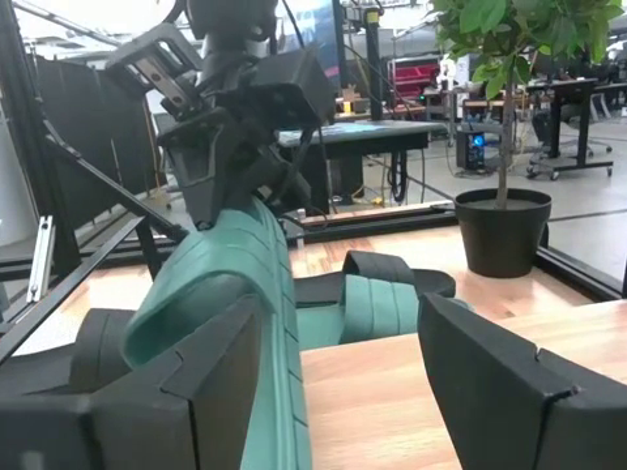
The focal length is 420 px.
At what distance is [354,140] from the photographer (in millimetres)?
1168

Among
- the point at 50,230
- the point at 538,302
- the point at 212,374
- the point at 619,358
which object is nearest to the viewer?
the point at 212,374

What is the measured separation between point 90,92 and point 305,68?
417.6cm

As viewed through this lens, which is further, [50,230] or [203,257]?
[50,230]

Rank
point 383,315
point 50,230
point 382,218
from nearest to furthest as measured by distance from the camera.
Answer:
point 383,315
point 50,230
point 382,218

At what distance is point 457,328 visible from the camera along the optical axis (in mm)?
85

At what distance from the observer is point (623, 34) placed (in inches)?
176.28

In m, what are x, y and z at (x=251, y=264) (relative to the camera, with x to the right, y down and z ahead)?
(-0.036, 0.017, 0.245)

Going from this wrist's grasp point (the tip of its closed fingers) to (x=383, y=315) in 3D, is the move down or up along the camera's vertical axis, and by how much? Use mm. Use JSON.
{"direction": "down", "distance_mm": 54}

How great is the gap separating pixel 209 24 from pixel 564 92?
202.03 inches

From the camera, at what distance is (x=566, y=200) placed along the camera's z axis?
364.5cm

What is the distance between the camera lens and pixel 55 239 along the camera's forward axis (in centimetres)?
70.6

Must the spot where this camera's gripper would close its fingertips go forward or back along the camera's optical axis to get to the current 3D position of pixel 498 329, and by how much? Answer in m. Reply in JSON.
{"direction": "back", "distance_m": 0.025}

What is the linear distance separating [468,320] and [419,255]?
1.953 feet

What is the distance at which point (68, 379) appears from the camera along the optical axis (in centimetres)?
37.9

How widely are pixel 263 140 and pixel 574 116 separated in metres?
5.26

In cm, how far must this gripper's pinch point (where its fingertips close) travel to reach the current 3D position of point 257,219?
20.3

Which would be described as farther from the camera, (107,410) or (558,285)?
(558,285)

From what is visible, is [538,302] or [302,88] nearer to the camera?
[302,88]

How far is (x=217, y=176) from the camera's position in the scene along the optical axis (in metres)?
0.28

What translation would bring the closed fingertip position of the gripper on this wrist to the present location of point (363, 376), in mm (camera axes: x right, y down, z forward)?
(31, 89, 215)

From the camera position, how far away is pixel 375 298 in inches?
15.90

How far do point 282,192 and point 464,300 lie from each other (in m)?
0.30

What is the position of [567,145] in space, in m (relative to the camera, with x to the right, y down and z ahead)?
(2.820, -0.995, 4.778)

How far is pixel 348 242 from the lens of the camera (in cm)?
76.3

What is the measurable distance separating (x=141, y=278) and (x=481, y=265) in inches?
20.50

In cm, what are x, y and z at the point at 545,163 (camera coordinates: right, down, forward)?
(244.0, -75.1, 452.9)
